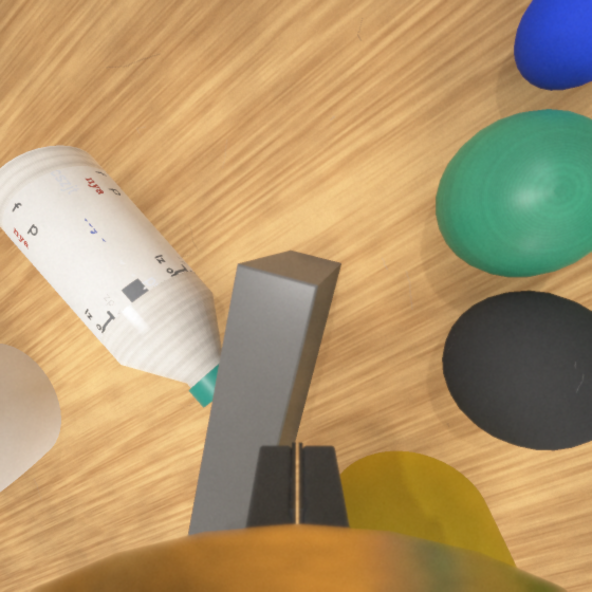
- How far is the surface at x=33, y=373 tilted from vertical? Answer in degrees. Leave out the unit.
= 9
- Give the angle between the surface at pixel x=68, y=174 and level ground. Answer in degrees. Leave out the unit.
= 59
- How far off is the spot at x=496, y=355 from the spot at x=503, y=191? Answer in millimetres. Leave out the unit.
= 62
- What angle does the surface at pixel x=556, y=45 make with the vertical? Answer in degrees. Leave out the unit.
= 40
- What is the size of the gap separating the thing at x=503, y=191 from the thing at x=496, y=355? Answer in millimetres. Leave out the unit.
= 7
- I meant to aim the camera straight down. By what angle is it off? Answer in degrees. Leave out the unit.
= 18
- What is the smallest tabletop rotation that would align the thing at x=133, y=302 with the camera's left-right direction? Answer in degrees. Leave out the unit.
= 47
